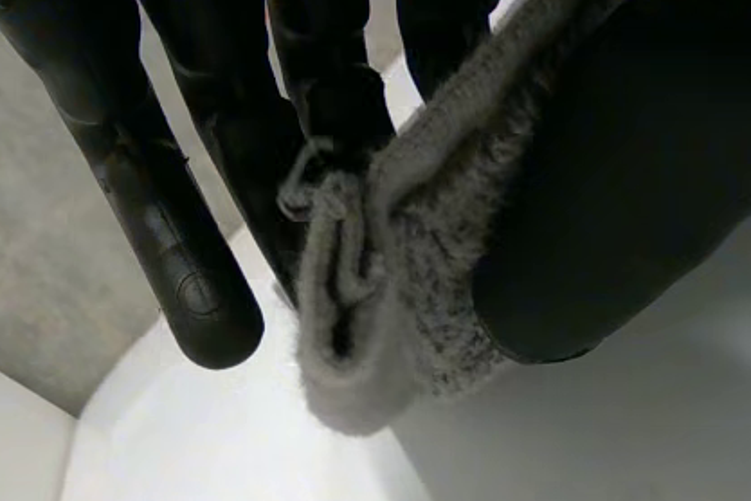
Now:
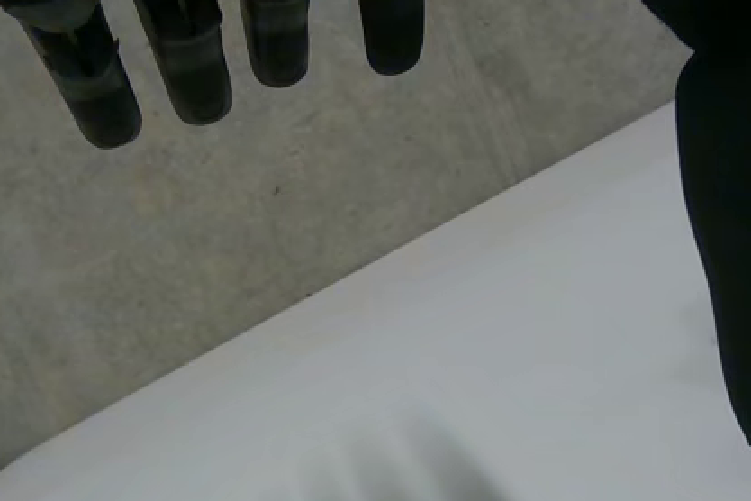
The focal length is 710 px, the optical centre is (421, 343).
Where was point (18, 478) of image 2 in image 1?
[105, 401]
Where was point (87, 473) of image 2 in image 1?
[162, 374]
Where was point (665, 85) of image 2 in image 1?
out of view
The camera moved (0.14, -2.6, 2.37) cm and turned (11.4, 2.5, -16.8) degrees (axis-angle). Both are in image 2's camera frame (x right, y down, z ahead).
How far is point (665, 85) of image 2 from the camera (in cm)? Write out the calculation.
Same point in image 1: out of view, so can't triangulate
Estimated depth ≈ 71.7 cm
